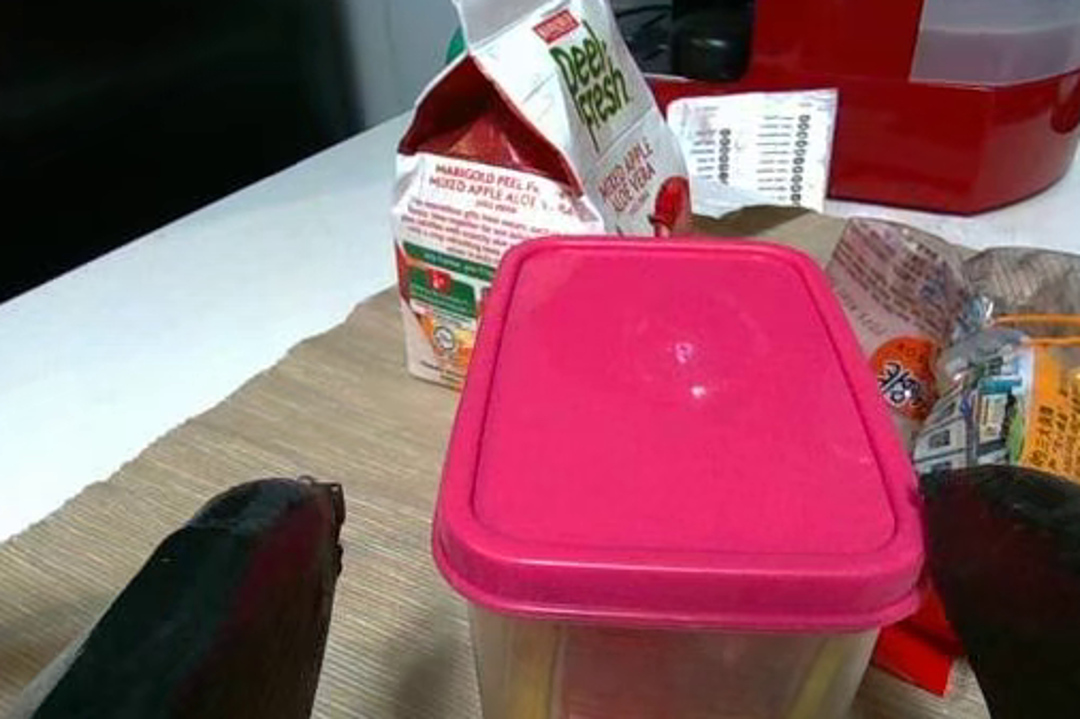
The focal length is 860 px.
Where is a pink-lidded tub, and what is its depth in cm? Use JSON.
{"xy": [684, 530], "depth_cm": 10.3}
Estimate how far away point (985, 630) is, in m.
0.088
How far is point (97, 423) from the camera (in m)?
0.239
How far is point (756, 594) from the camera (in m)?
0.097
